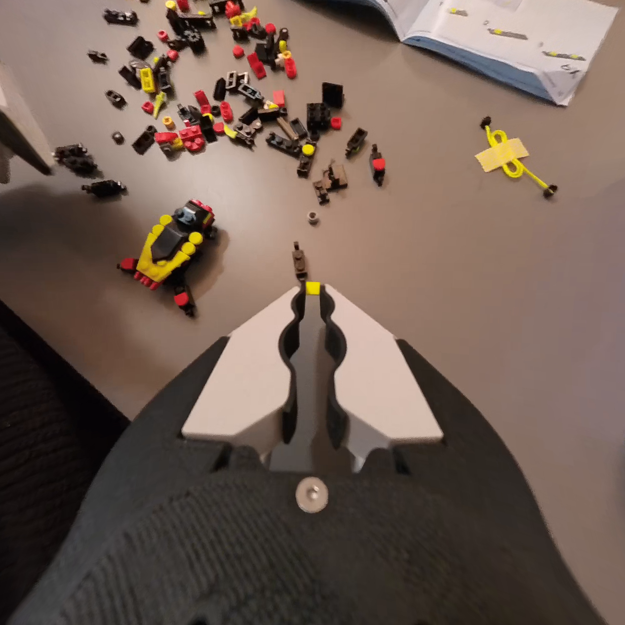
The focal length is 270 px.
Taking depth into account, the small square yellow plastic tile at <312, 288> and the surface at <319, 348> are 0.044 m apart.
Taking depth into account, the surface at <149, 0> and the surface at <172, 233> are 0.246 m apart.
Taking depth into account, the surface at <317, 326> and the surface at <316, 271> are 0.038 m apart.
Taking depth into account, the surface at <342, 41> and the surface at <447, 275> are 0.213 m apart.
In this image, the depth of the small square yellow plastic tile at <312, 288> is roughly 0.147 m.
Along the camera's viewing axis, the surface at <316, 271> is 0.182 m out.
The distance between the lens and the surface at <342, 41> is 0.217 m.
